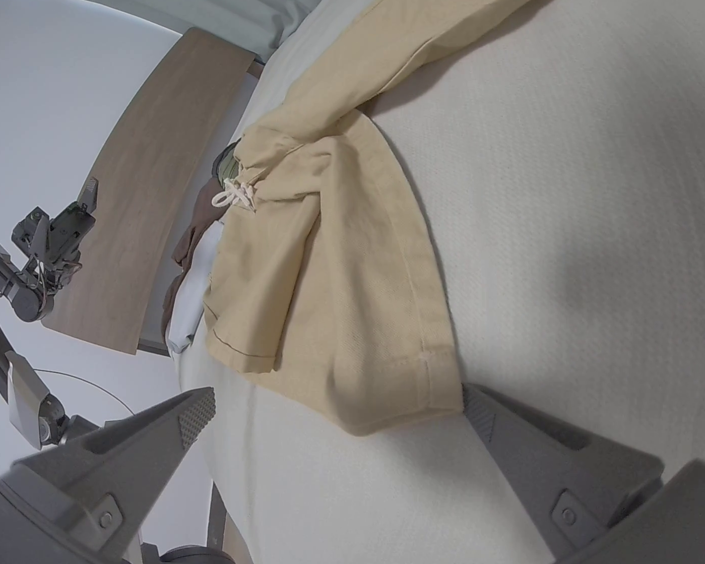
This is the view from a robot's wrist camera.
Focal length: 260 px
> How far is point <370, 284> from me, looking through this camera, in cm?
12.0 centimeters
> What depth does the camera see point <310, 37> at, in cm?
49.0 centimeters
> Estimate depth: point <118, 330>. [cm]
71.9 centimeters
